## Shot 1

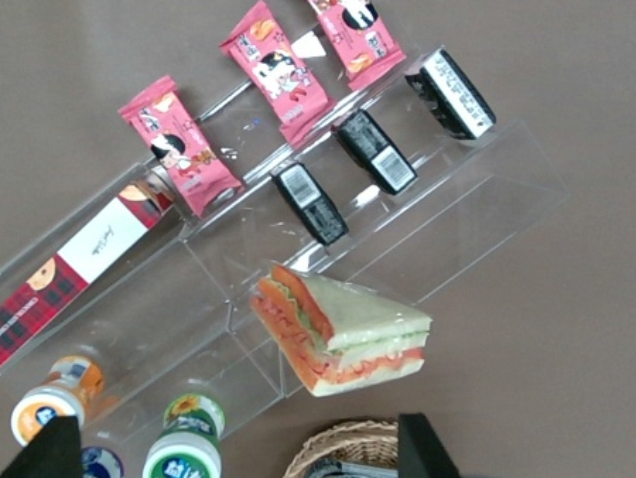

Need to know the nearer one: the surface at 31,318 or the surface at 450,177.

the surface at 31,318

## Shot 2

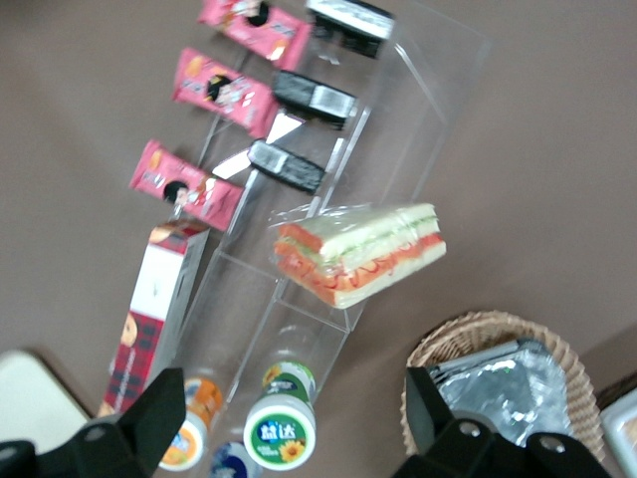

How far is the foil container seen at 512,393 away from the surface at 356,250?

14.0 in

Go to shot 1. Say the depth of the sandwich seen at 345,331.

13.7 in

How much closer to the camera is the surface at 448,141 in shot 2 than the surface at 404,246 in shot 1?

4.7 in

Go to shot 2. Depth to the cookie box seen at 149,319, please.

15.9 in

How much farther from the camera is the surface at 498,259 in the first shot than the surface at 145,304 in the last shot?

8.4 in

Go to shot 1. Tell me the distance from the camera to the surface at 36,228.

22.1 in

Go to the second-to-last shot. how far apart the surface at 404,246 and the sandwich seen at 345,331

10.6 in

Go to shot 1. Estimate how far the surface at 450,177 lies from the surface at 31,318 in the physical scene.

17.1 in

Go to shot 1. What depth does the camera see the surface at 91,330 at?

23.0 in

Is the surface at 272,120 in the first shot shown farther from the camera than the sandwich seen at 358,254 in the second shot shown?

yes

